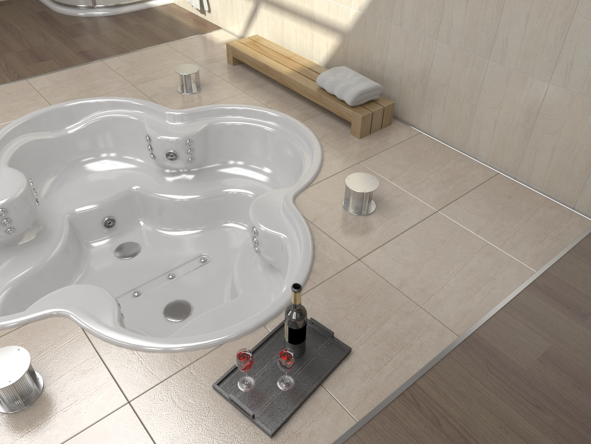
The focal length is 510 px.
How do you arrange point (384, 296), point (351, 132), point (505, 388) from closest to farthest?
point (505, 388), point (384, 296), point (351, 132)

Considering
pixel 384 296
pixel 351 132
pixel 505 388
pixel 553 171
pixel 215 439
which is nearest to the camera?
pixel 215 439

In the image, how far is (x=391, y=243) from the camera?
7.04 ft

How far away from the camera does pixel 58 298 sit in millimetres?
1943

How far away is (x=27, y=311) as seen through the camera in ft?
5.93

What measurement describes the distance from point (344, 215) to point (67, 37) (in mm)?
2803

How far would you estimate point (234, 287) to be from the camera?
8.32 feet

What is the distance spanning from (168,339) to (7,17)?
368 cm

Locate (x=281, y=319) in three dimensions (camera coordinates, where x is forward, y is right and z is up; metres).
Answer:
(1.82, -0.05, -0.35)

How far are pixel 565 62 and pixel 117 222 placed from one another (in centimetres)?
247

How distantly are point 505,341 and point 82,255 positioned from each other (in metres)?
2.27

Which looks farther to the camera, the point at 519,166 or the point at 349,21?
the point at 349,21

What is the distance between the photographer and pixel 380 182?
8.13 ft

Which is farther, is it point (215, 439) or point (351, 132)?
point (351, 132)

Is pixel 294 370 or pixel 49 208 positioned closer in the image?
pixel 294 370

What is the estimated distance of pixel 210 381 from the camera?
1.63 m

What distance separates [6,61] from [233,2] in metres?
1.63

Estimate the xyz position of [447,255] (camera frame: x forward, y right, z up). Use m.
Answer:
(2.09, 0.62, -0.14)

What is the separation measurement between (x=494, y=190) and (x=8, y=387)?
212 cm

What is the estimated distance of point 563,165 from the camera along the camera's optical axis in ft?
7.55

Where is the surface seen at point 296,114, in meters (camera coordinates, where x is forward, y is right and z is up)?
(2.98, 0.01, 0.62)

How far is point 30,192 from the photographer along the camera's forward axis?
254 cm

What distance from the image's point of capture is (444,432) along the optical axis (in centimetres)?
151
